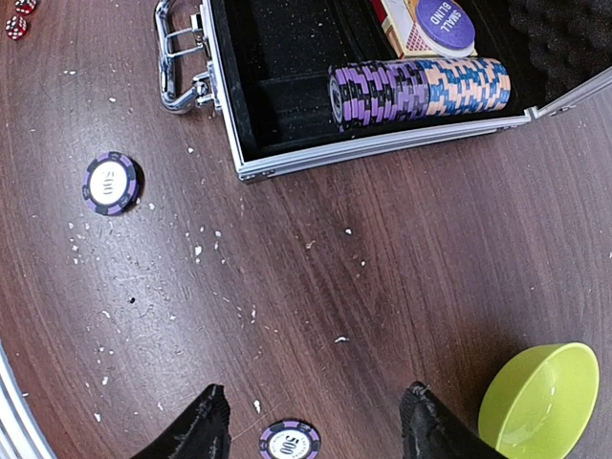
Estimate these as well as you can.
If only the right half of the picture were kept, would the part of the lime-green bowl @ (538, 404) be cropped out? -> no
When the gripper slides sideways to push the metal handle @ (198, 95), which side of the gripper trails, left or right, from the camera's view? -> right
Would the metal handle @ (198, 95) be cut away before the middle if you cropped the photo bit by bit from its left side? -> yes
